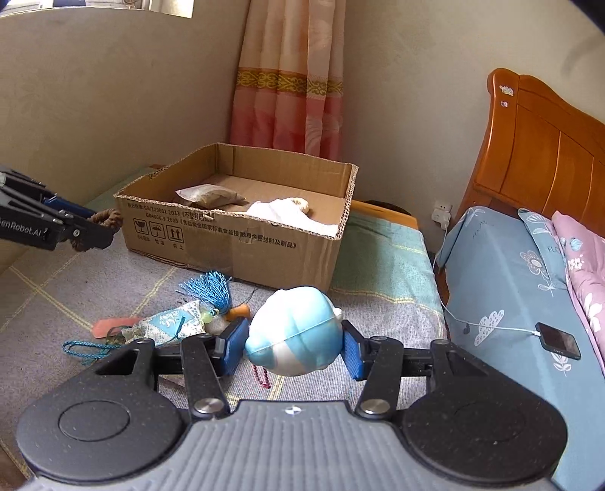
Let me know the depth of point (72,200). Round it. about 14 inches
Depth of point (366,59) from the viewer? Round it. about 36 inches
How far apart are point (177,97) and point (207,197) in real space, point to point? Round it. about 15 inches
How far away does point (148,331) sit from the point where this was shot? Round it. about 7 inches
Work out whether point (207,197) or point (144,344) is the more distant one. point (207,197)
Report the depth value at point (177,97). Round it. about 21 inches
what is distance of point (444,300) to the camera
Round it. about 37 inches
